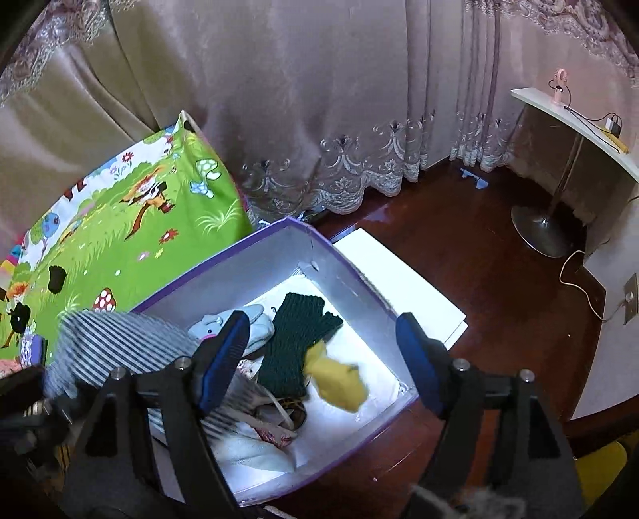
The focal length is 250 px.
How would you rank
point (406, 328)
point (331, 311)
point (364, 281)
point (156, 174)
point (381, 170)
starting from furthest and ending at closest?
point (381, 170), point (156, 174), point (331, 311), point (364, 281), point (406, 328)

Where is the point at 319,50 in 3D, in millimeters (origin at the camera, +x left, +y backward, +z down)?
(11, -535, -567)

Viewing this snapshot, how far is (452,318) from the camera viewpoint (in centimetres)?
30.0

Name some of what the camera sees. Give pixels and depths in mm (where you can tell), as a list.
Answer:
- green mat (120, 240): 331 mm
- purple box (360, 435)

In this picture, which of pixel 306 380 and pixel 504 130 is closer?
pixel 306 380

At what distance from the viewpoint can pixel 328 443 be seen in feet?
0.70

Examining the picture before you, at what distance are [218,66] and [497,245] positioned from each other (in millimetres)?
1303

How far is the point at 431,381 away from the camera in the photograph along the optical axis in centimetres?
7.1

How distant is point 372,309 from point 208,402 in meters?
0.20

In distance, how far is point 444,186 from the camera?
1.28 metres

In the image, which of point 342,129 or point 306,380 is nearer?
point 306,380

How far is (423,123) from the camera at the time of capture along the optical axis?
0.95 metres

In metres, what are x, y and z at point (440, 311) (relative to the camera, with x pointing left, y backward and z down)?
(-0.165, -0.309, 0.088)

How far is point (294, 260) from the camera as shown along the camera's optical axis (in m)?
0.35

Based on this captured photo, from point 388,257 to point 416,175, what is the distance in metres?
0.92

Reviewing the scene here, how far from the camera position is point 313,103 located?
2.221ft

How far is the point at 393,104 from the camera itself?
0.77m

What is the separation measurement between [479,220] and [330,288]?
111.9 centimetres
